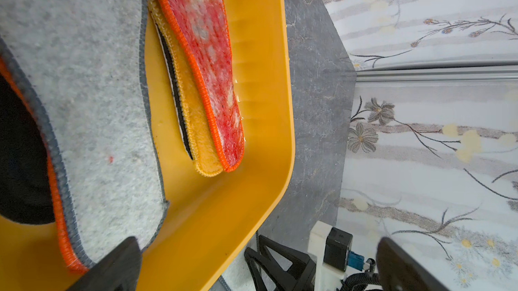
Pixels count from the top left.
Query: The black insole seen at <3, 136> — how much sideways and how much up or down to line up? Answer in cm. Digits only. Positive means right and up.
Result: [-14.1, 2.5]
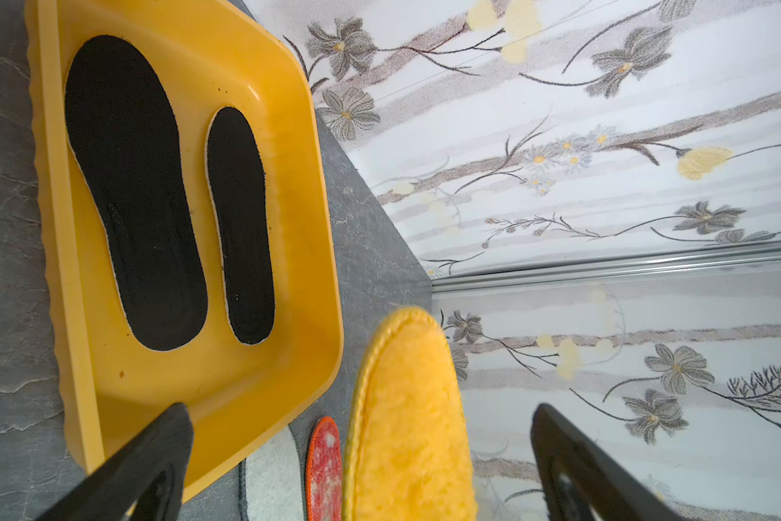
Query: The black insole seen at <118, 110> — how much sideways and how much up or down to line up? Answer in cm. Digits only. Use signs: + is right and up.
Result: [-19.1, 5.4]
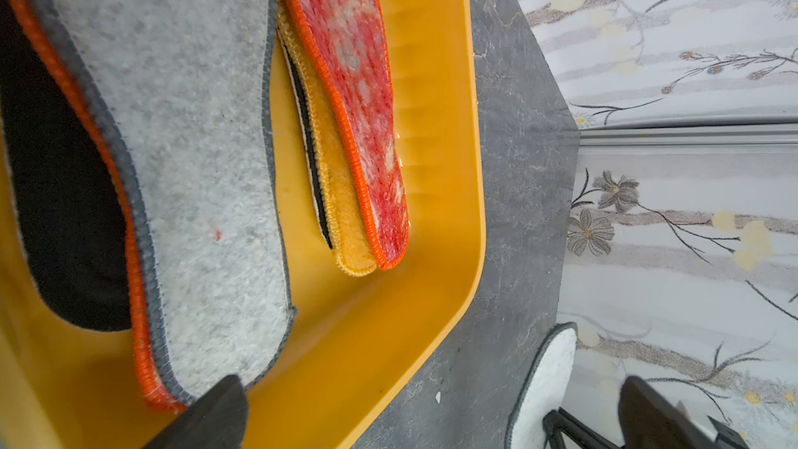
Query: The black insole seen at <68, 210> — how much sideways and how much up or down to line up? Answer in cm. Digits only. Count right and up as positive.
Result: [-14.0, 2.0]
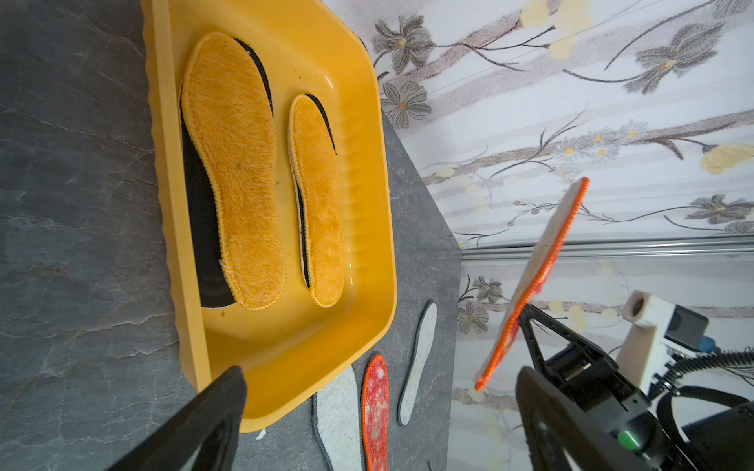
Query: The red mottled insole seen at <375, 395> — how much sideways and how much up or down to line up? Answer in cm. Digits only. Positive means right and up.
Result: [-1.3, -31.4]
